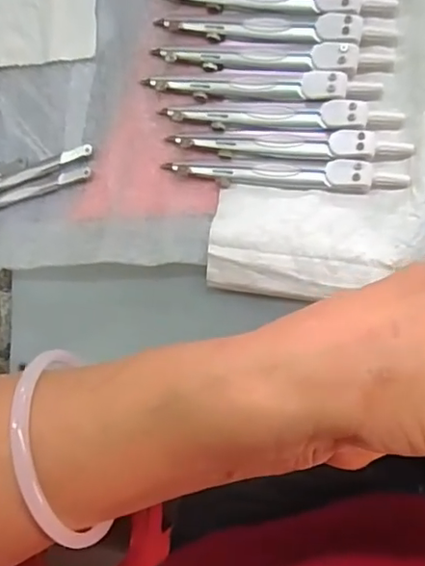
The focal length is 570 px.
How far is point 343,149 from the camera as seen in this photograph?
297 mm

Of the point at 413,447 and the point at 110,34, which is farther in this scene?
the point at 110,34

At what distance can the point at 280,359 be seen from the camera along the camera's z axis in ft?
0.476

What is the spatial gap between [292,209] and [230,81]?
0.082 meters

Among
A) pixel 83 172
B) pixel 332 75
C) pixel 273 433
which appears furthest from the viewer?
pixel 83 172

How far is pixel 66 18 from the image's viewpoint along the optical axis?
0.342m

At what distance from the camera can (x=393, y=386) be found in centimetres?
13.9

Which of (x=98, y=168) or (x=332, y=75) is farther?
(x=98, y=168)

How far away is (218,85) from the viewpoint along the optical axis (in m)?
0.323

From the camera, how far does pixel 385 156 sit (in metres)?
0.300

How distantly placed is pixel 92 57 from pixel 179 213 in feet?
0.350

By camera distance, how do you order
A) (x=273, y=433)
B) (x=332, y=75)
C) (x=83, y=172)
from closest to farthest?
(x=273, y=433)
(x=332, y=75)
(x=83, y=172)

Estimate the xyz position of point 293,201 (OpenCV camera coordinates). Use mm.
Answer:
(43, -43, 305)

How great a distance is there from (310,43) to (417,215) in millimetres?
109

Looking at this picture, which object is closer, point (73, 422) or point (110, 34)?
point (73, 422)

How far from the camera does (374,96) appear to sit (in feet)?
0.995

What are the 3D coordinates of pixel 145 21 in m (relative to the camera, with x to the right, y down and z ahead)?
(-0.038, -0.147, 0.334)

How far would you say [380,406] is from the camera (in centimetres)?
13.9

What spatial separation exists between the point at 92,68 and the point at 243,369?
25.4 centimetres

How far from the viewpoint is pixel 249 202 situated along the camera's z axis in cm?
31.0

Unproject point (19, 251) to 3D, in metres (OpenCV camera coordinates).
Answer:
(-0.108, -0.017, 0.328)

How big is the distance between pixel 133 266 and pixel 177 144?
74 mm

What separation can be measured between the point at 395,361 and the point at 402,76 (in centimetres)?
21.5
